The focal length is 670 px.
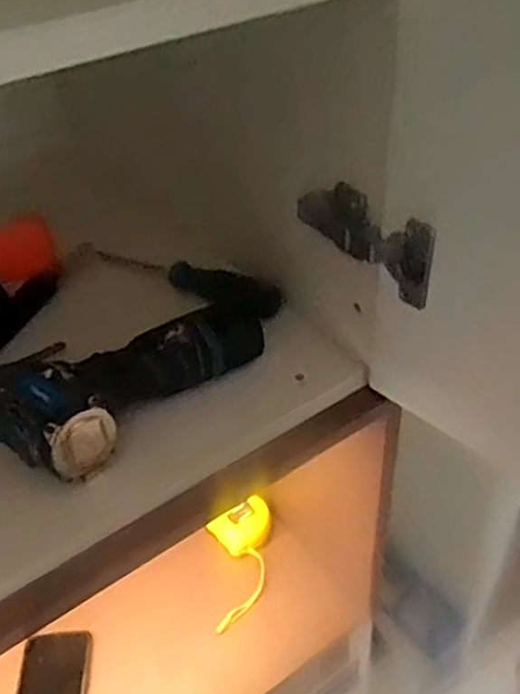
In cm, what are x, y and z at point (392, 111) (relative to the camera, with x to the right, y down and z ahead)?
(8.0, -14.2, 41.4)

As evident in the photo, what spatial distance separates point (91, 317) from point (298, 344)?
0.189 meters

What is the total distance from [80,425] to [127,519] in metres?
0.079

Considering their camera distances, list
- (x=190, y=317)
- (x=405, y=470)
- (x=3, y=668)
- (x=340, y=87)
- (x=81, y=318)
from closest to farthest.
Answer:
1. (x=340, y=87)
2. (x=190, y=317)
3. (x=81, y=318)
4. (x=3, y=668)
5. (x=405, y=470)

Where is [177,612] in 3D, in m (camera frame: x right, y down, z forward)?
(-0.103, 0.329, 0.807)

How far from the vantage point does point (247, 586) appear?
2.695 feet

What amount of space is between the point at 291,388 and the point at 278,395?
13 mm

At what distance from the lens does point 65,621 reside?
0.785 metres

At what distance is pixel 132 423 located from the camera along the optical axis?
48.6 centimetres

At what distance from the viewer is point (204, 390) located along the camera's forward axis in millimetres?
516

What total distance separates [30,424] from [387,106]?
302 mm

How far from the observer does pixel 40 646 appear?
77.0 cm

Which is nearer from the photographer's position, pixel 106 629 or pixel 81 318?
pixel 81 318

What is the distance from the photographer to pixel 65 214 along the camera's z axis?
2.126ft

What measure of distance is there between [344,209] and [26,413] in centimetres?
25.9

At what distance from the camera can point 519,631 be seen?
1435 mm

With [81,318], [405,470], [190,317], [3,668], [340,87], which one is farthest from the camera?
[405,470]

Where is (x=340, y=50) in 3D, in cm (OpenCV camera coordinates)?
(4.9, -17.8, 41.7)

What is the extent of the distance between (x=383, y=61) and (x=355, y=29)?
0.085ft

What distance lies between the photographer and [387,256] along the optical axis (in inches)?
18.22

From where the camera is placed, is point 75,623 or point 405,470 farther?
point 405,470

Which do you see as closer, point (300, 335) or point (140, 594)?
point (300, 335)

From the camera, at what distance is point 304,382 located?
544 millimetres
